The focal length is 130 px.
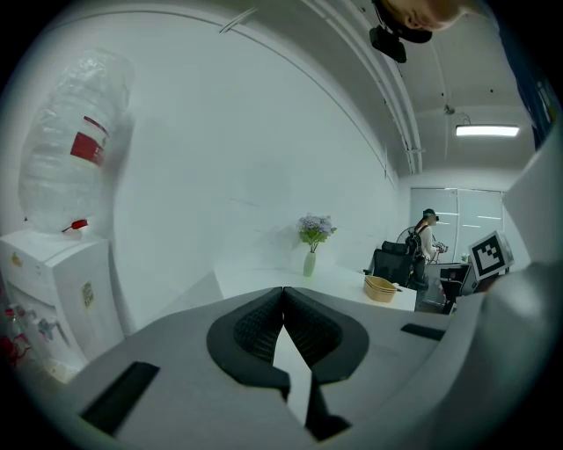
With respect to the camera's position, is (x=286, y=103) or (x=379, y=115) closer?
(x=286, y=103)

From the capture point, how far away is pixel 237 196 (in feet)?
1.779

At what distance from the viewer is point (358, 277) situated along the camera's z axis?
0.760 metres

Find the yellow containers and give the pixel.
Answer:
(380, 286)

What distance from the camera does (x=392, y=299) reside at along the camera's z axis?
454 millimetres

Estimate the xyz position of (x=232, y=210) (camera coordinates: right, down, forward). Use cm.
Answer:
(-20.6, -5.3, 53.7)

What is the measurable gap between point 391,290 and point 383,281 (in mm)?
124

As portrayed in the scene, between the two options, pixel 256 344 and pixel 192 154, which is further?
pixel 192 154

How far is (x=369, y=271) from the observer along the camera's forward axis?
51.23 inches

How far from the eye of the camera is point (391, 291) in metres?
0.433

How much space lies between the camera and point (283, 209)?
27.05 inches

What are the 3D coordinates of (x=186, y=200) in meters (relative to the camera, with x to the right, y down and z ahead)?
(-0.355, -0.083, 0.433)

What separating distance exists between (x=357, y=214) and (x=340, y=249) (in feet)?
1.365

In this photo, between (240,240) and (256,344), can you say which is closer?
(256,344)

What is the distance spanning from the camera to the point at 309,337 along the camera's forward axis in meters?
0.071

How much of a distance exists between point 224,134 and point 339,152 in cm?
87.1

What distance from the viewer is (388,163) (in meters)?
1.942

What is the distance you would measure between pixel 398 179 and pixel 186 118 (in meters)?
3.902
